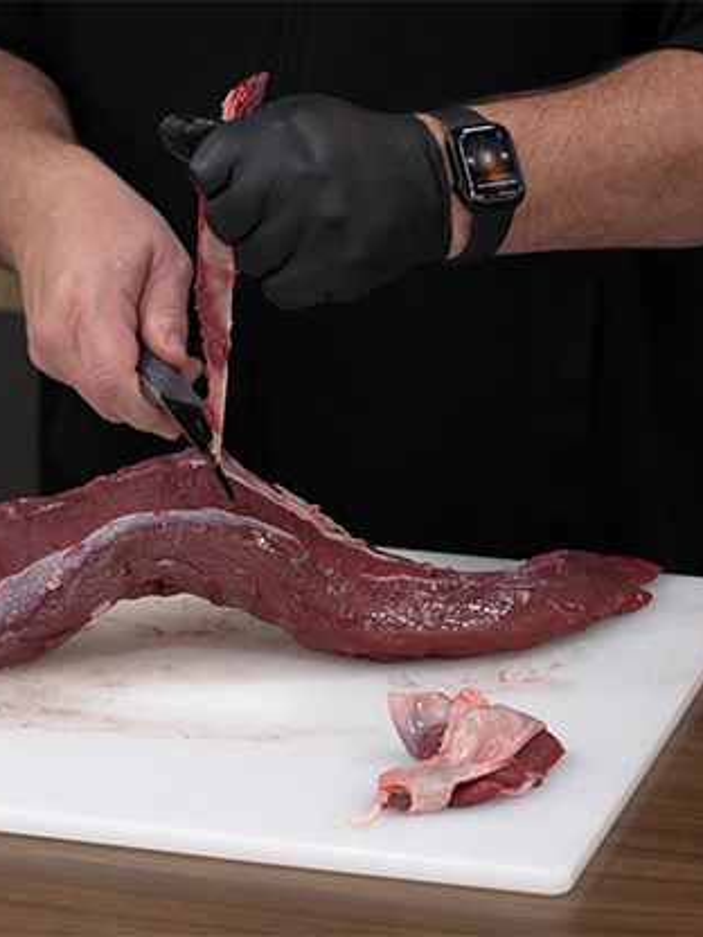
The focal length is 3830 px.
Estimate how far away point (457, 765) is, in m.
1.619
